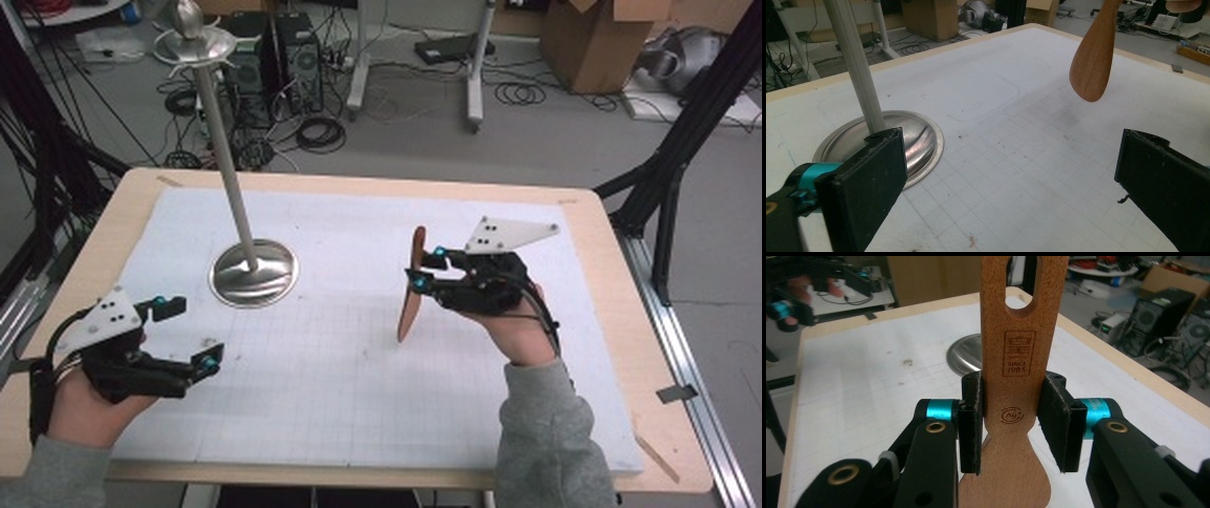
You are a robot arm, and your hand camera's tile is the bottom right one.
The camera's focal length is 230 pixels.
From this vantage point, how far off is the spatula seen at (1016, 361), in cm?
8.7 cm

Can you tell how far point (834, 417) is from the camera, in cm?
31.6 cm

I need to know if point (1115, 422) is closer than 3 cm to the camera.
nope

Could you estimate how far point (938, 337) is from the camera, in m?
0.471 m

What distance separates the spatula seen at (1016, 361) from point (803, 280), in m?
0.340 m

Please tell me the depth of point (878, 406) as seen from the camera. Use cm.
33.1 cm

